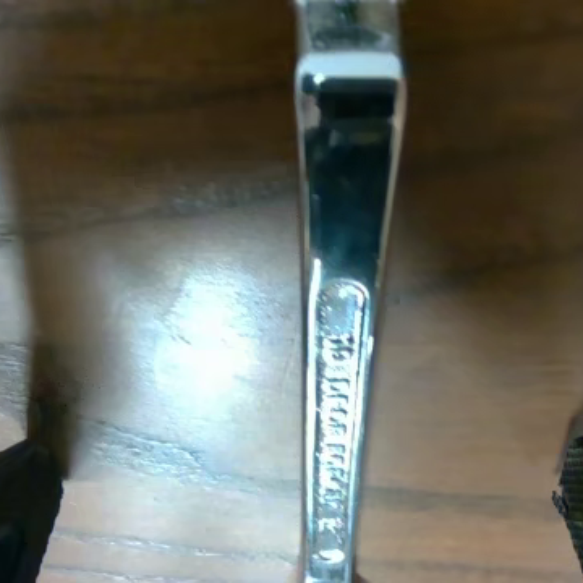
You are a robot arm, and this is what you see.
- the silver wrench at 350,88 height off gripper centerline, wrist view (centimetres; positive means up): 6.7
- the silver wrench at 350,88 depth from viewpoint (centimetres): 5.4
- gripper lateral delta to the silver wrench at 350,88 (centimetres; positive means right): 0.5
